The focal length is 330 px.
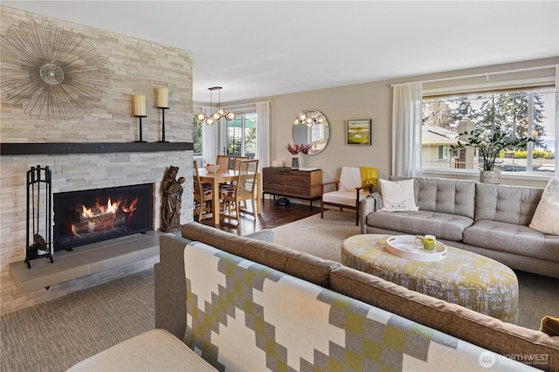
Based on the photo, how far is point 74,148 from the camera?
292 centimetres

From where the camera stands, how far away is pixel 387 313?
1.04 meters

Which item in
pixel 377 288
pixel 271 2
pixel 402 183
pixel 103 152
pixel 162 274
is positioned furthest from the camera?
pixel 402 183

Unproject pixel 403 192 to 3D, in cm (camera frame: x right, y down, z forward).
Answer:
(169, 9, 451)

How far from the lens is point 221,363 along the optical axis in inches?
58.9

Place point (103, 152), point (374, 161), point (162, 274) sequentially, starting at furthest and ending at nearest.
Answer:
point (374, 161), point (103, 152), point (162, 274)

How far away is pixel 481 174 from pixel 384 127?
1.83 m

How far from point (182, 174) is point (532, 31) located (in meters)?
3.93

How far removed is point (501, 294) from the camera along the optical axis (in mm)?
2182

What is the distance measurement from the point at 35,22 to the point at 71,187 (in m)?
1.40

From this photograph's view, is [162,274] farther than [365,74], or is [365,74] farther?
[365,74]

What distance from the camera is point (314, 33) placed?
329cm

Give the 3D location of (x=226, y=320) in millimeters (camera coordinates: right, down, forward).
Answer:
(-236, 603, 1479)

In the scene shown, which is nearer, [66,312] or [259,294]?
[259,294]

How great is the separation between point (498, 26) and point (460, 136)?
7.25 ft

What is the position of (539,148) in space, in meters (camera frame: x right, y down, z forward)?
(3.50, -0.51, 4.46)

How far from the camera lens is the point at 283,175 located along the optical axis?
6945 millimetres

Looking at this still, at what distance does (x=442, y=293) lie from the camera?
2.24m

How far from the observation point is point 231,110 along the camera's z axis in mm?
8461

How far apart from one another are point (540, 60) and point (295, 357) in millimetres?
5043

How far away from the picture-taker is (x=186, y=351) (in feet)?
4.85

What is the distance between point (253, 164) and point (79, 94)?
18.5 feet

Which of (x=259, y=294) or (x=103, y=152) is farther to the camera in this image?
(x=103, y=152)
